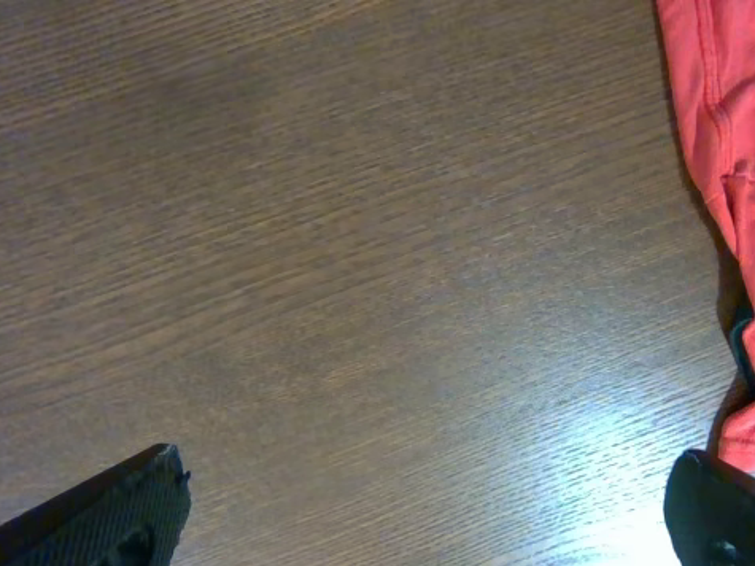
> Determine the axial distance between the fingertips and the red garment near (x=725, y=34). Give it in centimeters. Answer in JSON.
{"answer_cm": 17.8}
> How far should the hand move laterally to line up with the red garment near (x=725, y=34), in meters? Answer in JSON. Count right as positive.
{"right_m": 0.130}
